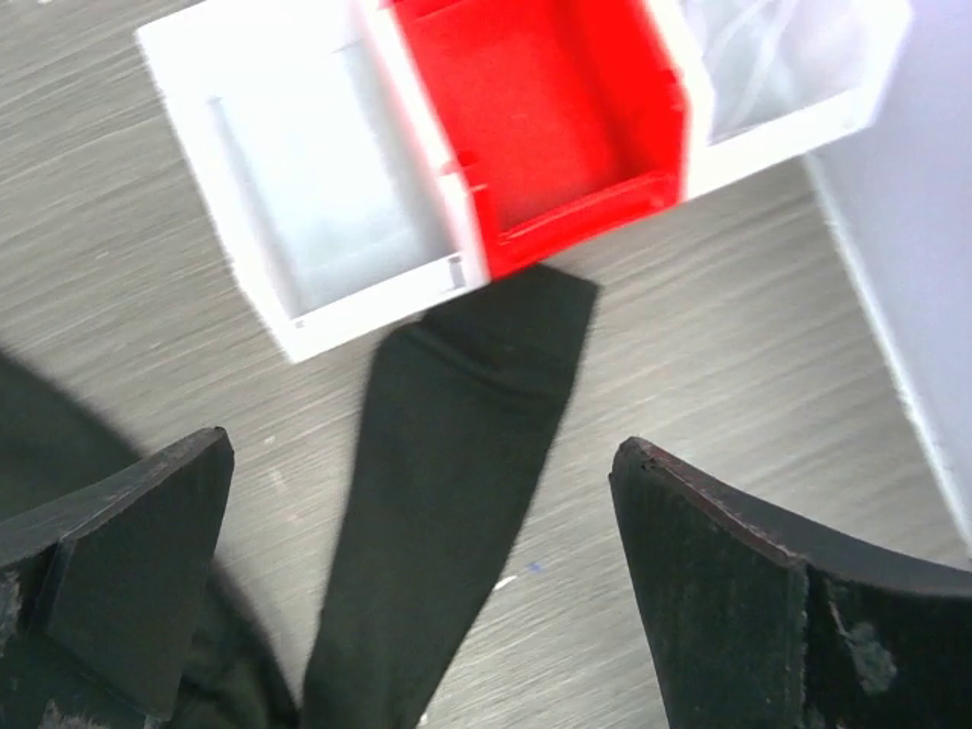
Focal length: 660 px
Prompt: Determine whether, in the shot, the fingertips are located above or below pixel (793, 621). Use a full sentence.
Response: In the shot, the fingertips are above pixel (793, 621).

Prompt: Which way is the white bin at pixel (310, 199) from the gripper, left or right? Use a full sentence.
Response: In this image, the white bin at pixel (310, 199) sits on the gripper's left.

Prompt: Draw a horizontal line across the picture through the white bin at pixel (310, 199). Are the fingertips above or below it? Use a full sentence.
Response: The fingertips appear below the white bin at pixel (310, 199) in the picture.

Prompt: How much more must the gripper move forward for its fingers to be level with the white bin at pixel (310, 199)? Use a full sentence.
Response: Counting only the direction the gripper points, the white bin at pixel (310, 199) is ahead of the jaw tips by 25.6 cm.

